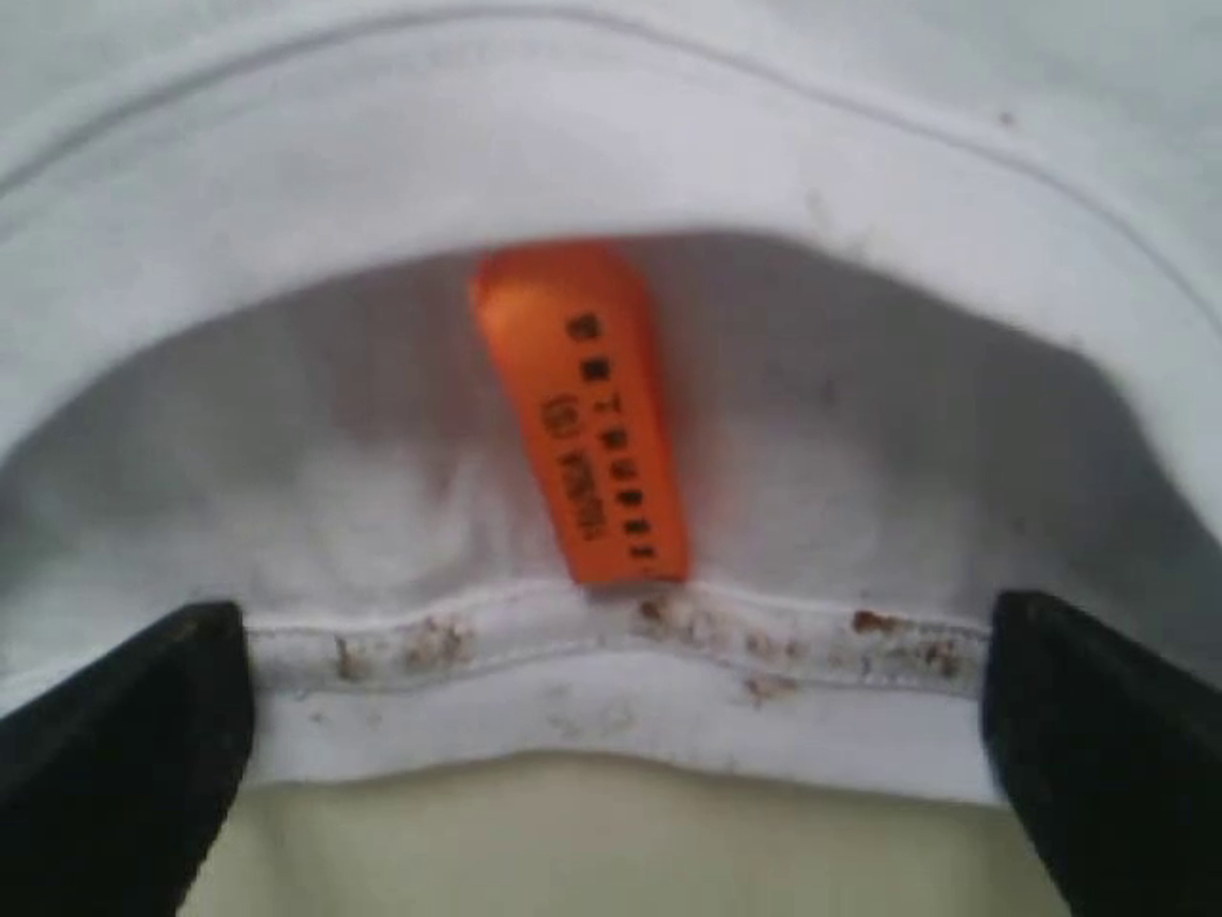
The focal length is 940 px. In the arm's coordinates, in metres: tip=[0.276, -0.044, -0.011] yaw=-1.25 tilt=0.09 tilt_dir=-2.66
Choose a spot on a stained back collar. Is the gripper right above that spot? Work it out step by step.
Stained back collar: at (631, 652)
Going straight down, the gripper lands at: (619, 654)
Gap right in the picture ≈ 0.001 m
Gap up in the picture ≈ 0.001 m
Picture right, in the arm's axes = (cos(yaw), sin(yaw)) = (cos(-1.25), sin(-1.25)) = (0.315, -0.949)
Picture up, in the arm's axes = (-sin(yaw), cos(yaw)) = (0.949, 0.315)
Move = gap right · picture right + gap up · picture up = 0.001 · (0.315, -0.949) + 0.001 · (0.949, 0.315) = (0.001, -0.001) m
Goal = tip + move = (0.276, -0.044) + (0.001, -0.001) = (0.277, -0.045) m
Length of the move = √(0.001² + (-0.001)²) = 0.001 m
Lined up (within 0.02 m)? 0.001 < 0.02, so yes
